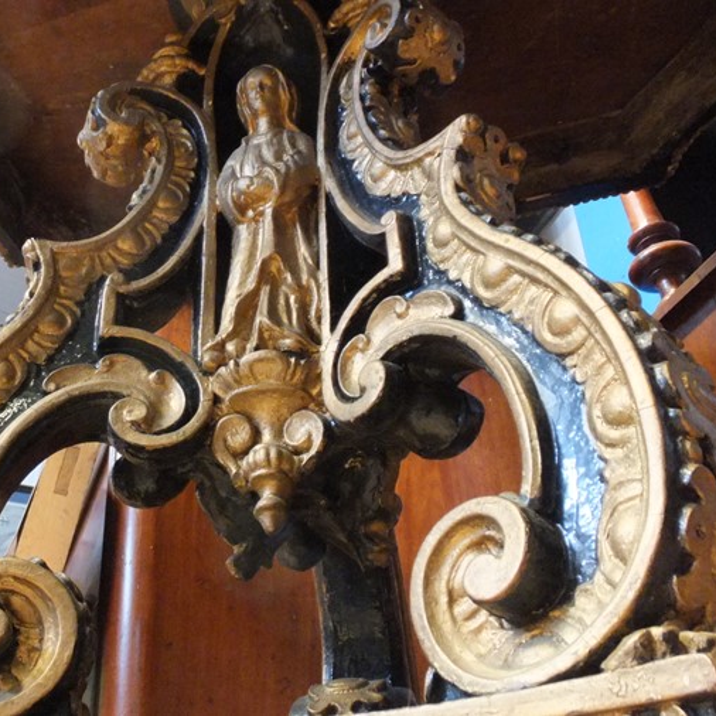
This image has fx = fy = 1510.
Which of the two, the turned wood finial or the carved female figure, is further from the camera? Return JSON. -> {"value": "turned wood finial"}
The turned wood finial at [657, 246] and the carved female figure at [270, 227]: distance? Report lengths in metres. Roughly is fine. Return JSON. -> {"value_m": 0.7}
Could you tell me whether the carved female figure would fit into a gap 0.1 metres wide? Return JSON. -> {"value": true}
